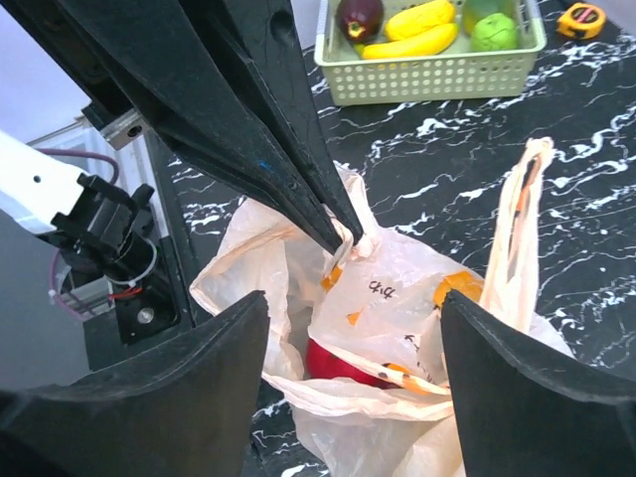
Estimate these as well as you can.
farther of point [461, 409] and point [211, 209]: Point [211, 209]
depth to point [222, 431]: 101 millimeters
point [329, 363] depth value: 294 millimeters
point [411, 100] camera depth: 613 millimeters
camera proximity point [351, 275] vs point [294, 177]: Point [294, 177]
